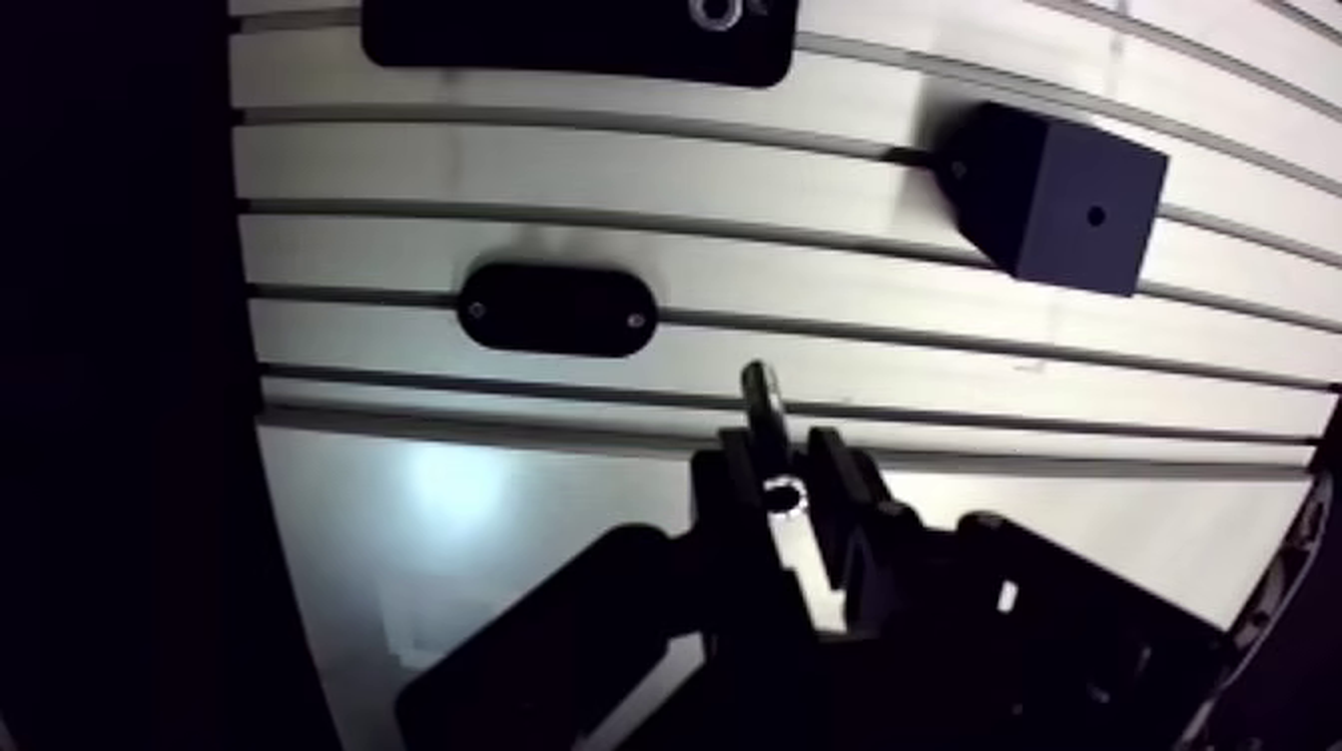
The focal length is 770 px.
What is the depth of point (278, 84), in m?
0.340
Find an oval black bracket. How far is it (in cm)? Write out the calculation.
Location: (558, 310)
Opposite edges: (456, 300), (659, 316)
Size in pixels = √((659 - 456)² + (316 - 300)²) = 204 px
Physical size ≈ 10.5 cm
Depth = focal length × physical size / size in pixels = 770 × 10.5 / 204 = 39.6 cm
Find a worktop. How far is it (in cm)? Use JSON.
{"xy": [598, 188], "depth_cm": 37.2}
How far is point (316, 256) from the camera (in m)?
0.386
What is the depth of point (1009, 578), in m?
0.120
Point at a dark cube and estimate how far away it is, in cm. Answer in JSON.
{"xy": [1059, 188], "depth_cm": 29.8}
